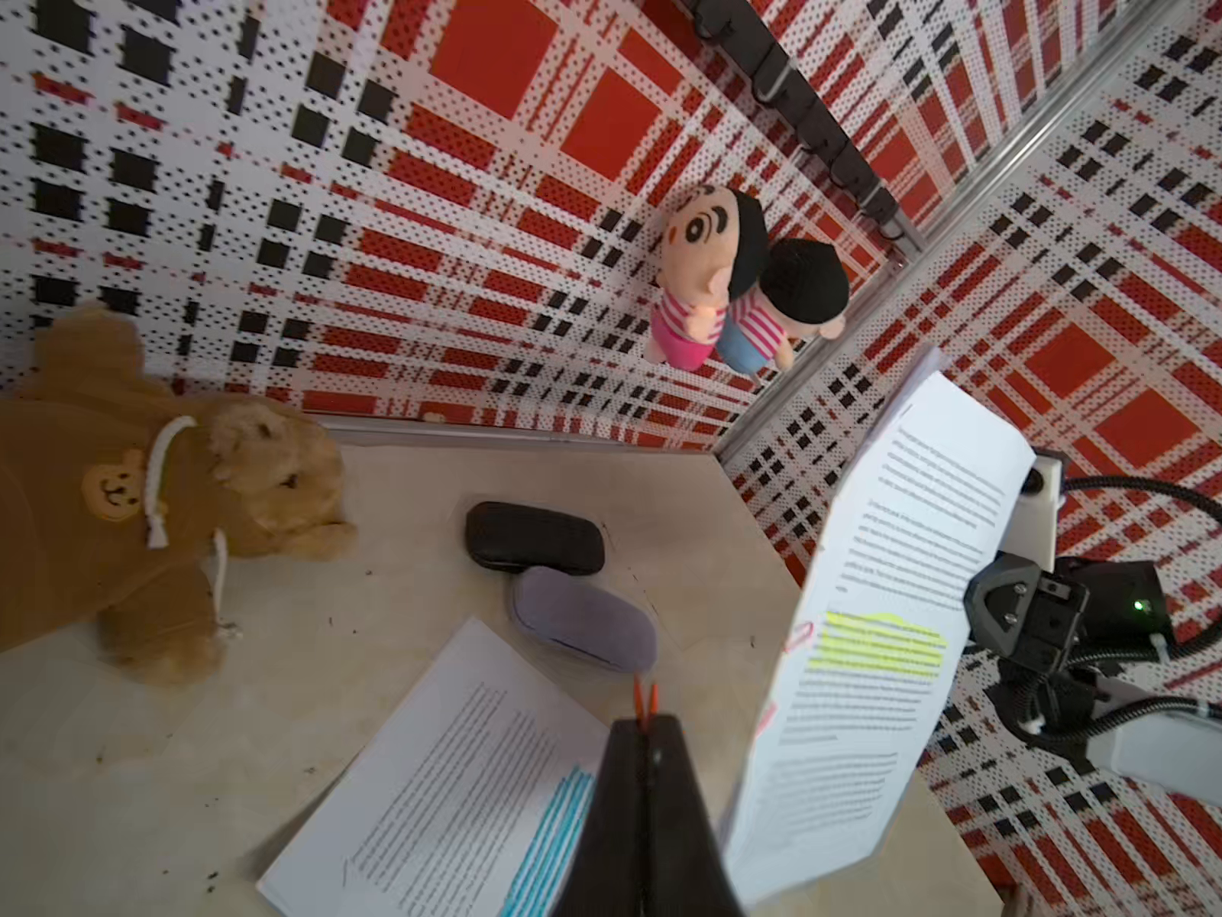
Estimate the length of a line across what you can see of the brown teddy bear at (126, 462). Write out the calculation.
Real span ≈ 19.5 cm
Endpoints: (124, 318), (129, 670)
Span in pixels = sqrt((129 - 124)^2 + (670 - 318)^2) = 352 px
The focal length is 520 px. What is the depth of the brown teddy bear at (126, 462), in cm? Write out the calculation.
Distance from the camera = focal length * real span / span in pixels = 520 * 19.5 / 352 = 28.8 cm
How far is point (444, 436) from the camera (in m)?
0.584
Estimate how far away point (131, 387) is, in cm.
31.0
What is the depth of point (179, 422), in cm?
31.3
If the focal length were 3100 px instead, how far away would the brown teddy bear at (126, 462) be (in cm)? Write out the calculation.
Distance from the camera = focal length * real span / span in pixels = 3100 * 19.5 / 352 = 171.7 cm
